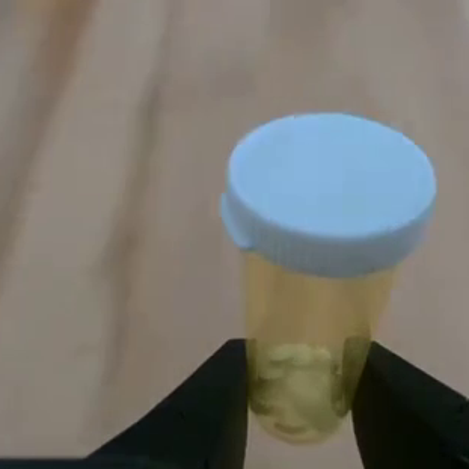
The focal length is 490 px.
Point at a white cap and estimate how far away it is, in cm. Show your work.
Position in the image: (331, 189)
Edges: (228, 173), (430, 215)
Apparent span = √((430 - 228)² + (215 - 173)²) = 206 px
Real span ≈ 2.5 cm
Distance from the camera = focal length × real span / apparent span = 490 × 2.5 / 206 = 5.9 cm
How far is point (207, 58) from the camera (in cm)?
26.6
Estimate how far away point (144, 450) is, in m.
0.059
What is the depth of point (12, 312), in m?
0.171
